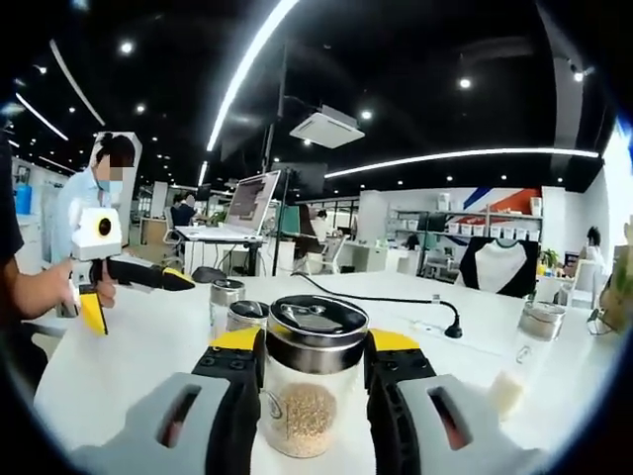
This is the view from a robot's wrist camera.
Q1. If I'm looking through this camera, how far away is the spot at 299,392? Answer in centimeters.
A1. 8.5 centimeters.

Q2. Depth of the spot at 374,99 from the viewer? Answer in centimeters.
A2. 252.9 centimeters.

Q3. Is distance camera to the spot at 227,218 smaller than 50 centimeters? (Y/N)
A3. N.

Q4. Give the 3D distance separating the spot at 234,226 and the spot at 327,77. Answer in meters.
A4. 2.576 meters.

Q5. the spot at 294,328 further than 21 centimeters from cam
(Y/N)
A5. N.

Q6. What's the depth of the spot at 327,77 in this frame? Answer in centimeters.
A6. 221.0 centimeters.

